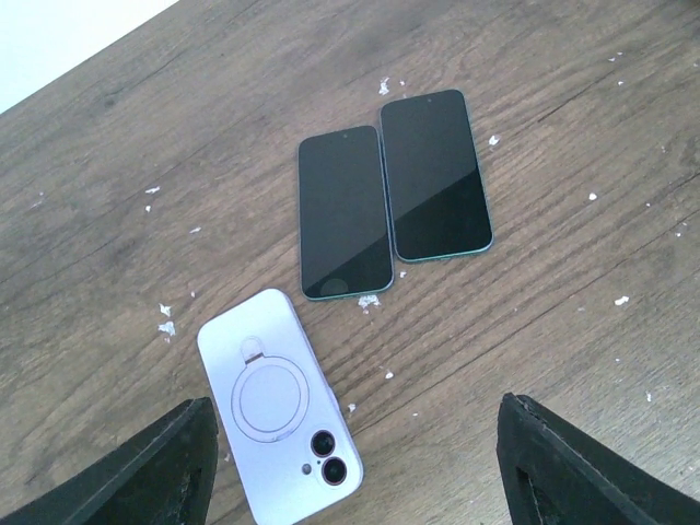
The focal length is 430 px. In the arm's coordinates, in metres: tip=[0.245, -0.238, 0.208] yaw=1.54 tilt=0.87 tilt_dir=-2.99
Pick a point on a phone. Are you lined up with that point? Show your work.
Phone: pixel (290, 440)
Spot straight below the gripper: (424, 443)
Gap right in the image ≈ -0.086 m
Gap up in the image ≈ 0.002 m
Image right, in the arm's axes = (cos(yaw), sin(yaw)) = (cos(1.54), sin(1.54)) = (0.031, 1.000)
Image up, in the arm's axes = (-sin(yaw), cos(yaw)) = (-1.000, 0.031)
Move = gap right × image right + gap up × image up = -0.086 × (0.031, 1.000) + 0.002 × (-1.000, 0.031) = (-0.005, -0.086) m
Target = tip + move = (0.245, -0.238) + (-0.005, -0.086) = (0.240, -0.324) m
Length of the move = √((-0.005)² + (-0.086)²) = 0.086 m
Lined up (within 0.02 m)? 0.086 ≥ 0.02, so no
